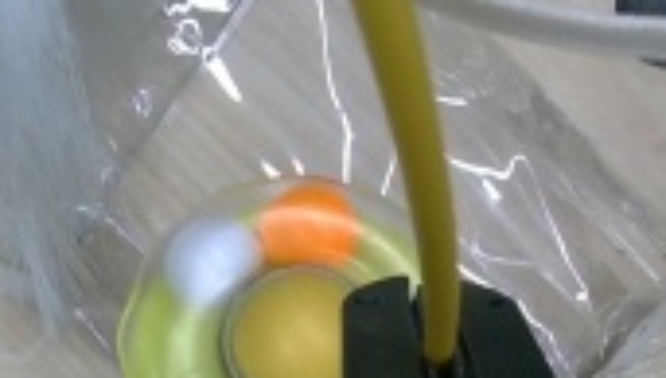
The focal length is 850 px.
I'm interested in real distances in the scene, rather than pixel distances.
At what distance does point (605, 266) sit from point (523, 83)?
0.286 ft

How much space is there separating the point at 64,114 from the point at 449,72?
6.24 inches

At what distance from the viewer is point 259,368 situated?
0.541 ft

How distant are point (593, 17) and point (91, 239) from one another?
0.737 feet

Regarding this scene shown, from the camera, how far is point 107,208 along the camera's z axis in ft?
1.098

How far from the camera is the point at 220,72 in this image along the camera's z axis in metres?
0.351

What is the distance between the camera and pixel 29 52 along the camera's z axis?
338mm

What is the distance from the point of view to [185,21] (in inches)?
13.83

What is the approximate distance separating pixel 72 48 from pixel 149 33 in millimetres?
31

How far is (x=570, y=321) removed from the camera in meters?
0.358

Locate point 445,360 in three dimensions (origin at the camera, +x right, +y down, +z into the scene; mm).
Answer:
(13, 20, 96)

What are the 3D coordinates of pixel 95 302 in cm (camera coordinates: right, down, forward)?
(-9.2, 4.4, 32.8)

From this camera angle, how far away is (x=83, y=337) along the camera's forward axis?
32.6cm

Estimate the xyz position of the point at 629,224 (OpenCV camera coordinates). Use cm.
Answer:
(13.1, 1.6, 37.1)

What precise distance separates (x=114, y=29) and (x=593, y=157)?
0.208 metres

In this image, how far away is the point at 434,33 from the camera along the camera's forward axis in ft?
1.212

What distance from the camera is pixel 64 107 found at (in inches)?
13.29
